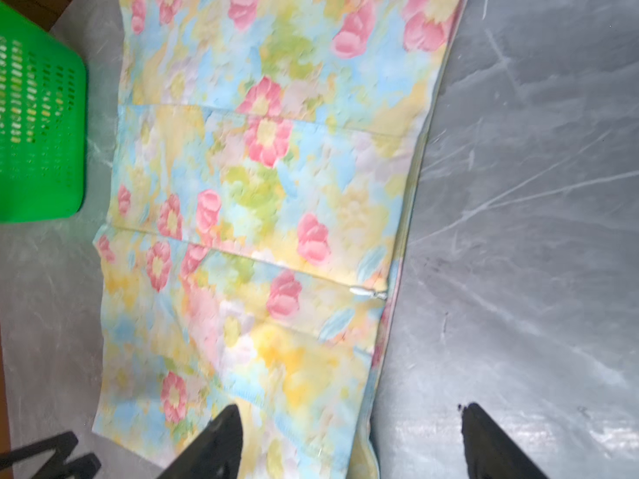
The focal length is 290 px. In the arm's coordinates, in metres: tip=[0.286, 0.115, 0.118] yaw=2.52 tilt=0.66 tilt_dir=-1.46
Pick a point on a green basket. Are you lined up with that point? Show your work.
Green basket: at (12, 160)
Spot straight below the gripper: (424, 335)
Gap right in the picture ≈ -0.412 m
Gap up in the picture ≈ 0.145 m
Picture right, in the arm's axes = (cos(yaw), sin(yaw)) = (cos(2.52), sin(2.52)) = (-0.813, 0.582)
Picture up, in the arm's axes = (-sin(yaw), cos(yaw)) = (-0.582, -0.813)
Move = gap right × picture right + gap up × picture up = -0.412 × (-0.813, 0.582) + 0.145 × (-0.582, -0.813) = (0.251, -0.358) m
Goal = tip + move = (0.286, 0.115) + (0.251, -0.358) = (0.537, -0.243) m
Length of the move = √(0.251² + (-0.358)²) = 0.437 m
Lined up (within 0.02 m)? 0.437 ≥ 0.02, so no
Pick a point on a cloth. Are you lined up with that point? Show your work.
Cloth: at (276, 98)
Spot straight below the gripper: (424, 335)
Gap right in the picture ≈ -0.110 m
Gap up in the picture ≈ 0.164 m
Picture right, in the arm's axes = (cos(yaw), sin(yaw)) = (cos(2.52), sin(2.52)) = (-0.813, 0.582)
Picture up, in the arm's axes = (-sin(yaw), cos(yaw)) = (-0.582, -0.813)
Move = gap right × picture right + gap up × picture up = -0.110 × (-0.813, 0.582) + 0.164 × (-0.582, -0.813) = (-0.006, -0.197) m
Goal = tip + move = (0.286, 0.115) + (-0.006, -0.197) = (0.280, -0.082) m
Length of the move = √((-0.006)² + (-0.197)²) = 0.197 m
Lined up (within 0.02 m)? 0.197 ≥ 0.02, so no
